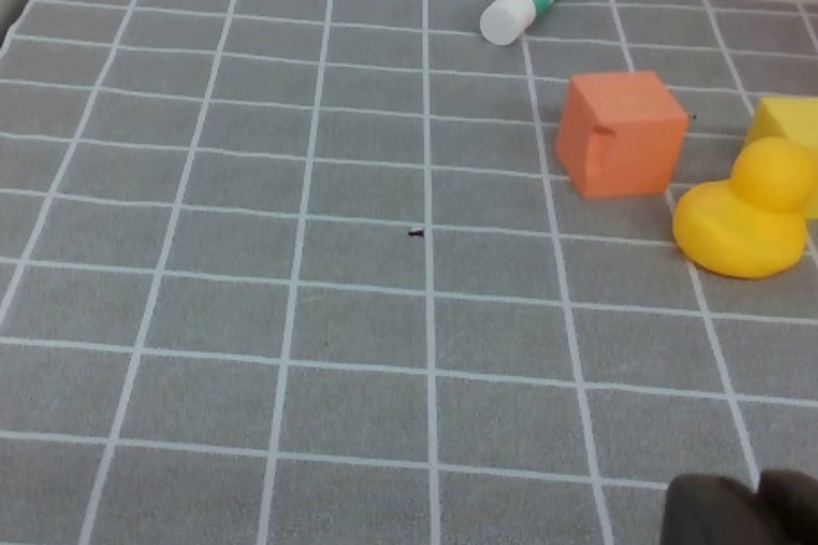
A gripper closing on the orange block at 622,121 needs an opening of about 50 millimetres.
